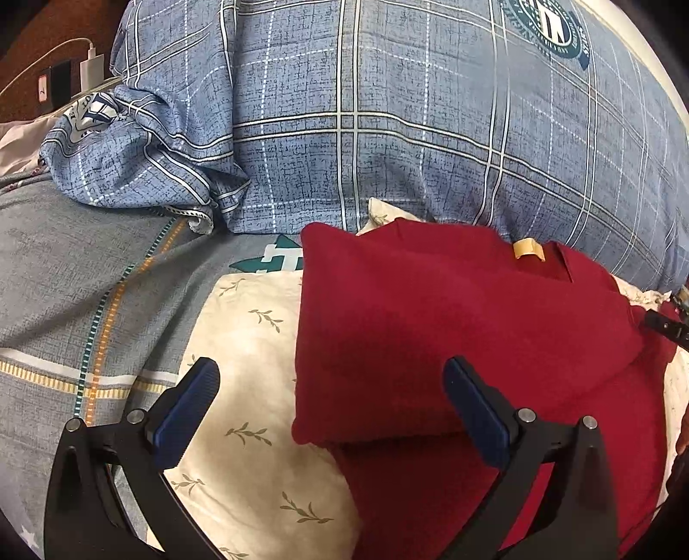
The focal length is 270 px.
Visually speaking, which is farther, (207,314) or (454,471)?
(207,314)

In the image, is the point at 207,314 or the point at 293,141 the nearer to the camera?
the point at 207,314

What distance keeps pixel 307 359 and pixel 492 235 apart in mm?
220

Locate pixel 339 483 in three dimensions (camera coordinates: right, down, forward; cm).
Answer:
(0.4, 9.5, 9.8)

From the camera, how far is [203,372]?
0.09 m

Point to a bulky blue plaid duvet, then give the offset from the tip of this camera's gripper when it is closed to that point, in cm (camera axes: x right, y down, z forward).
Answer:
(409, 121), offset (6.9, -17.6, 6.5)

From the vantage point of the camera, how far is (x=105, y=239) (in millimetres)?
141

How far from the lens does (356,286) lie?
12.9 centimetres

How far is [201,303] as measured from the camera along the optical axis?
0.19 m

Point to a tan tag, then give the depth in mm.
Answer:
(529,250), 218 mm

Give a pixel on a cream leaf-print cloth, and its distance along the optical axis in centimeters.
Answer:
[254, 345], 15.6 centimeters

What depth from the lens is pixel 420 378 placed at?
10.5 cm

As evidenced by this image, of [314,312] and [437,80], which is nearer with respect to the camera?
[314,312]

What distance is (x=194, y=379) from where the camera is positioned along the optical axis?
0.274 ft

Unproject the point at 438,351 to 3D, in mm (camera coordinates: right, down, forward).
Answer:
(49, 32, 111)

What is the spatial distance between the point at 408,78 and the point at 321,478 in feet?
0.97

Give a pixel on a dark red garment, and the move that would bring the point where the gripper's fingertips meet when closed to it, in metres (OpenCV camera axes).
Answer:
(452, 328), offset (0.058, -0.012, -0.014)

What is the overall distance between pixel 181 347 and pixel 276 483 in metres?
0.11

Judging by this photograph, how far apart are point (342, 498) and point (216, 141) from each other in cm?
26.5

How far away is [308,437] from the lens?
0.336ft

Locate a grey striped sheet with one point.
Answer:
(65,302)

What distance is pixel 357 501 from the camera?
8.9 cm
